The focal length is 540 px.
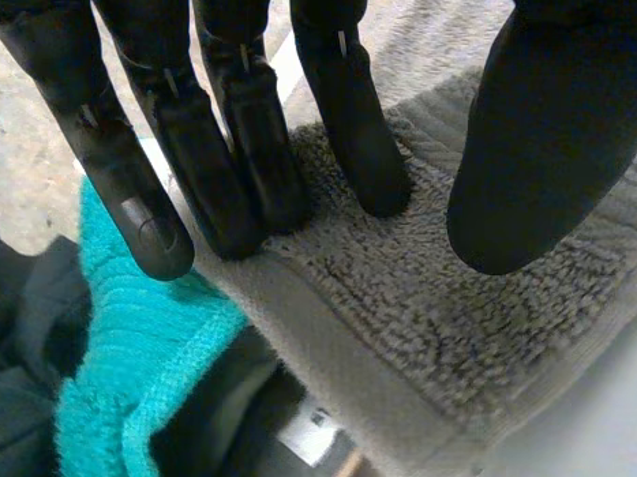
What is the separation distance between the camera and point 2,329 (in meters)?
0.193

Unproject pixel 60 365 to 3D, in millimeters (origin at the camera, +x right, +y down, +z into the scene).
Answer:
(-95, 47, 191)

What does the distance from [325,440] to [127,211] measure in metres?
0.075

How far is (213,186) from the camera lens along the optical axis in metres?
0.141

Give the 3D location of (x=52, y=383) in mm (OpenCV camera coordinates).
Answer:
(-94, 51, 184)

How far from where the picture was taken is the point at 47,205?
54.9 centimetres

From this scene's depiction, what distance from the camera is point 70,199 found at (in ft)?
1.836

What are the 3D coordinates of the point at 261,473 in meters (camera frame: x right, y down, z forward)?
(-0.015, 0.061, 0.133)

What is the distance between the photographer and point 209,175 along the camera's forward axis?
5.53 inches

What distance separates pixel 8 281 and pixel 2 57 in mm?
423

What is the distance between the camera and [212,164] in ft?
0.462

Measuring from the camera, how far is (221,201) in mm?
141

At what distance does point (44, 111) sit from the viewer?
0.549 metres

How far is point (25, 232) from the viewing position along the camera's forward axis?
53.9 centimetres
